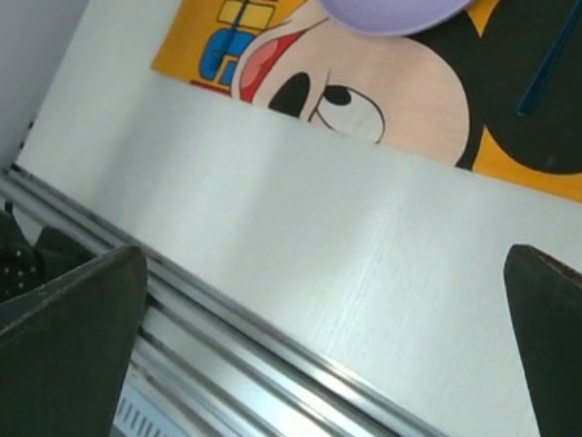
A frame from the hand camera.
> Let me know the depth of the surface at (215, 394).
528 millimetres
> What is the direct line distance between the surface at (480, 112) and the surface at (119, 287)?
358 millimetres
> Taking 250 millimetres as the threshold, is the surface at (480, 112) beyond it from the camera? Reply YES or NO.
YES
